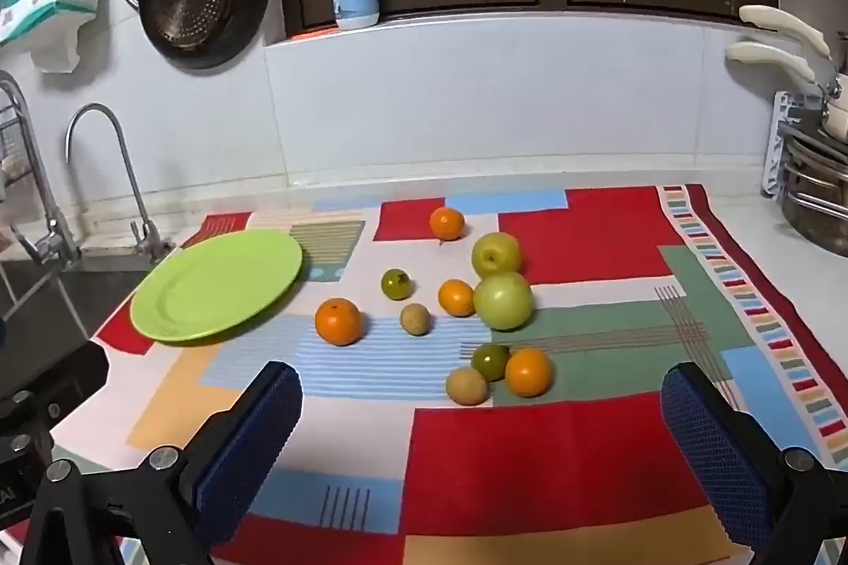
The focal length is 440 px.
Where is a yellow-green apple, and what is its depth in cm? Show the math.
Pixel: (497, 254)
Edges: (472, 257), (519, 249)
Span in pixels = √((519 − 472)² + (257 − 249)²) = 48 px
True span ≈ 4.6 cm
Distance = focal length × true span ÷ span in pixels = 440 × 4.6 ÷ 48 = 42.2 cm
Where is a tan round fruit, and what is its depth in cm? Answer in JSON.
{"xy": [416, 318], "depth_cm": 36.4}
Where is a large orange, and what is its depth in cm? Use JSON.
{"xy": [338, 321], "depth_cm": 35.1}
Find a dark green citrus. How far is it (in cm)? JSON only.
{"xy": [397, 283], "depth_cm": 41.0}
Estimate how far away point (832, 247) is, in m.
0.434
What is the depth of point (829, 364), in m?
0.283
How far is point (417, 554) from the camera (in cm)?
19.7
